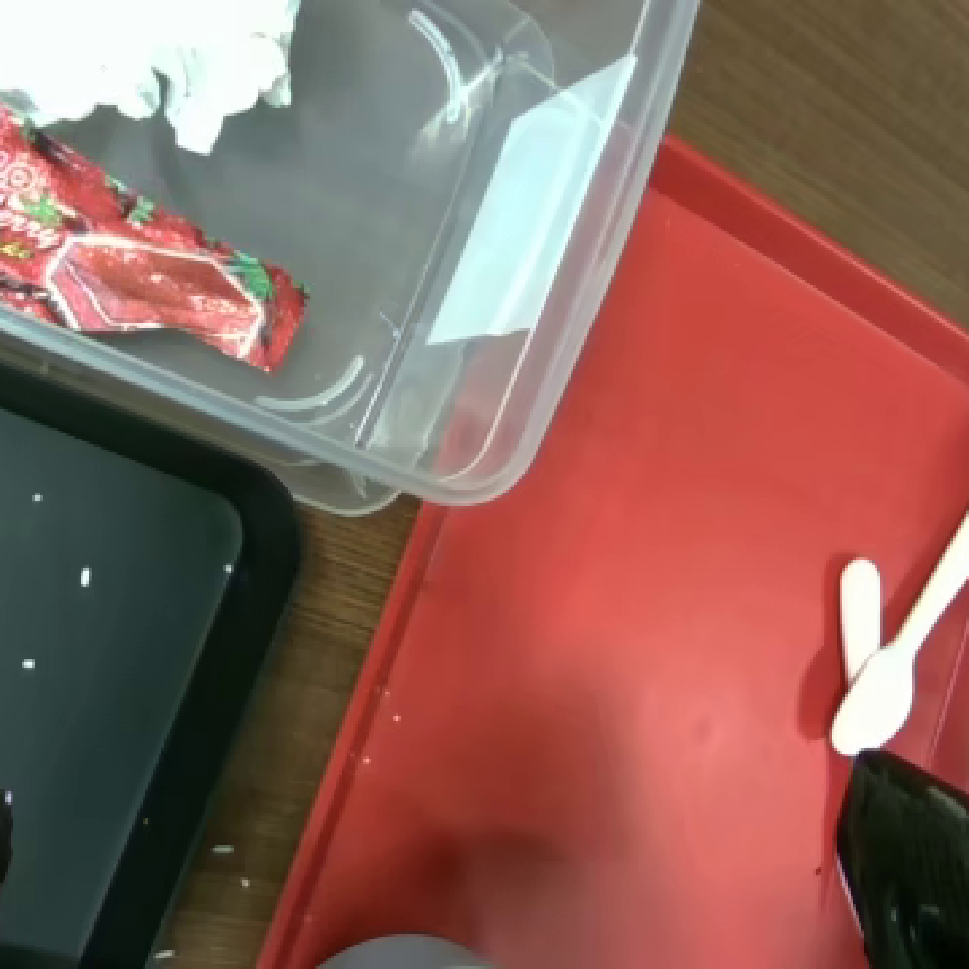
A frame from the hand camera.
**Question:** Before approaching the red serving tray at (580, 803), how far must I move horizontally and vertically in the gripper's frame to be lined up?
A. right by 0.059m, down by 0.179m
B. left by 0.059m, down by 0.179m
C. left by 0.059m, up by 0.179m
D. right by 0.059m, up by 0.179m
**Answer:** A

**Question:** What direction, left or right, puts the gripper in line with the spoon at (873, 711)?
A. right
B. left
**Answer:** A

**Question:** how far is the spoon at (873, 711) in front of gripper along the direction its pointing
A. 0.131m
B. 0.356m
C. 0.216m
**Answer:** C

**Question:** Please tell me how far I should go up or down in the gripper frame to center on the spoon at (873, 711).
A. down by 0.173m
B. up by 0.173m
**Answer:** A

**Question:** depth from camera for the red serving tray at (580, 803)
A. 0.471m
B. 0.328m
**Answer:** B

